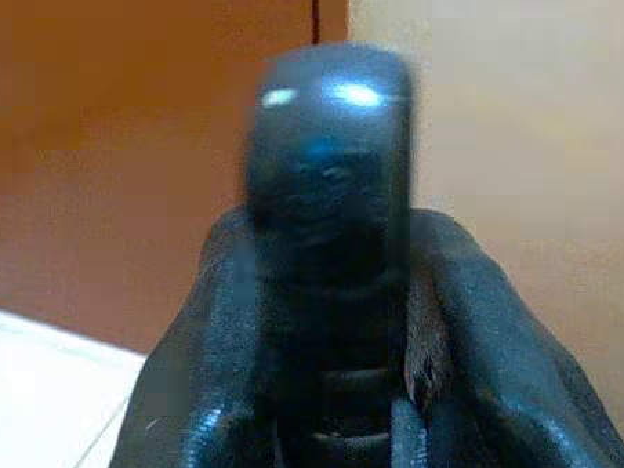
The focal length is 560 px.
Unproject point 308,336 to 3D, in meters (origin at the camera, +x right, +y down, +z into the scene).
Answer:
(0.000, 0.013, 0.073)

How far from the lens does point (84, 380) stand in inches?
41.58

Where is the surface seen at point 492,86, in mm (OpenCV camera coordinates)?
(170, -140, 534)

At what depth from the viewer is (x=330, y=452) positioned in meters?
0.08

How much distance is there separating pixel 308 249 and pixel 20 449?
1.06m

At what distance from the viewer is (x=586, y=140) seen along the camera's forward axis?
53.3cm

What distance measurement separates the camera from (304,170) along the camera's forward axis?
0.07 meters

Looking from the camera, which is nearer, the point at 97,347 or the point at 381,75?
the point at 381,75

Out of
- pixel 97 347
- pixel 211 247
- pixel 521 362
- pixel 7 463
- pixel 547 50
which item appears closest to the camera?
pixel 521 362

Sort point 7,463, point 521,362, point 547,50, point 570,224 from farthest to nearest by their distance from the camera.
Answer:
point 7,463 → point 570,224 → point 547,50 → point 521,362

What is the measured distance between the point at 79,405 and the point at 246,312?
42.03 inches

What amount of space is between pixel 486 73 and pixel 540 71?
0.05 metres

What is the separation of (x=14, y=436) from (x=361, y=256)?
1086 mm

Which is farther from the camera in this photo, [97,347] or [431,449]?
[97,347]

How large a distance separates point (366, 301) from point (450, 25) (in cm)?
50.1

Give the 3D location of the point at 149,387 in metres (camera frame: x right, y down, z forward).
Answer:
(-0.018, 0.017, 0.062)

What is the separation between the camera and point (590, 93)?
0.51m

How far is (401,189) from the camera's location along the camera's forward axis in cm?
6.9

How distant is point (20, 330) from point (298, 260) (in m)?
1.27

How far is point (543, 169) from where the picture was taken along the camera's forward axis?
0.56 metres

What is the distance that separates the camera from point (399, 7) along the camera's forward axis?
0.52 metres

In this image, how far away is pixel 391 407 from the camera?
75 millimetres

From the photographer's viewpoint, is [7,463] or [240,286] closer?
[240,286]
